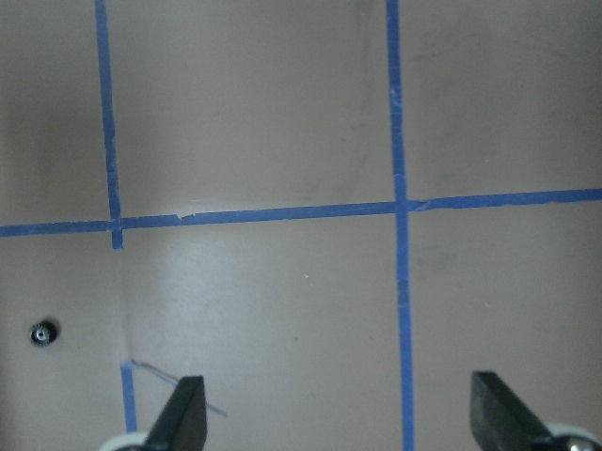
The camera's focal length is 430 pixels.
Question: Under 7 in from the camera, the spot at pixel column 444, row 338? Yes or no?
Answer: No.

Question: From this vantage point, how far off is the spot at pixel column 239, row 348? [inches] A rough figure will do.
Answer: Around 15 in.

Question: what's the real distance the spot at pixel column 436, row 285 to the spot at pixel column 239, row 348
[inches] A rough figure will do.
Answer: Around 7 in.

